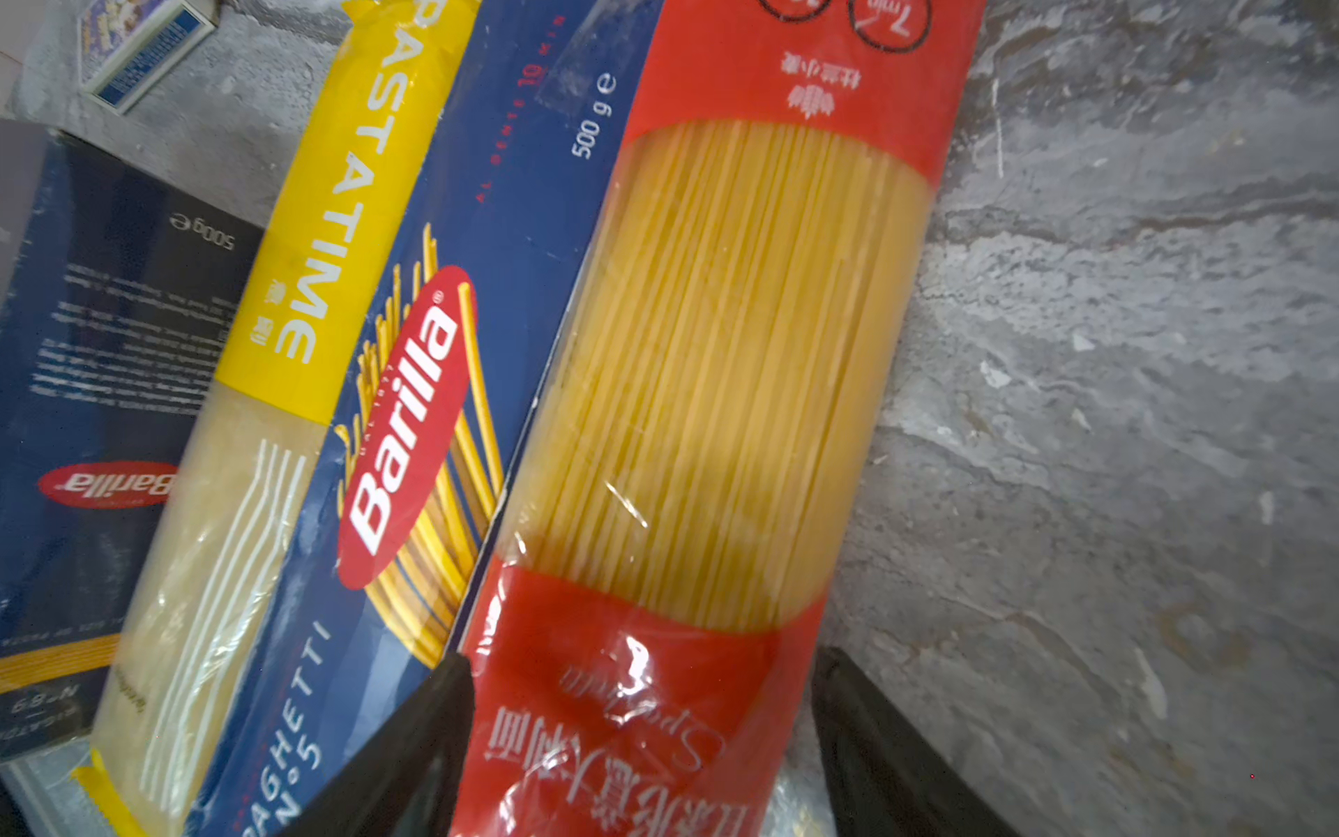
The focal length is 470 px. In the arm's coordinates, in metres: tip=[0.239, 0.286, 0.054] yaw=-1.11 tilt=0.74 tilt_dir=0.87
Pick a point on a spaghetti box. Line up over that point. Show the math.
Spaghetti box: pixel (123, 259)
Spot straight below the gripper: (647, 662)
Offset right in the image: about -0.166 m
Offset up in the image: about 0.107 m
Image right, in the arm's axes = (cos(yaw), sin(yaw)) = (cos(-1.11), sin(-1.11)) = (0.445, -0.896)
Image up, in the arm's axes = (-sin(yaw), cos(yaw)) = (0.896, 0.445)
Move = offset right * image right + offset up * image up = -0.166 * (0.445, -0.896) + 0.107 * (0.896, 0.445) = (0.022, 0.196) m
Target = tip + move = (0.239, 0.286) + (0.022, 0.196) = (0.261, 0.482) m
Length of the move = sqrt(0.022^2 + 0.196^2) = 0.197 m
Lined up to begin with (within 0.02 m)? 0.197 >= 0.02, so no
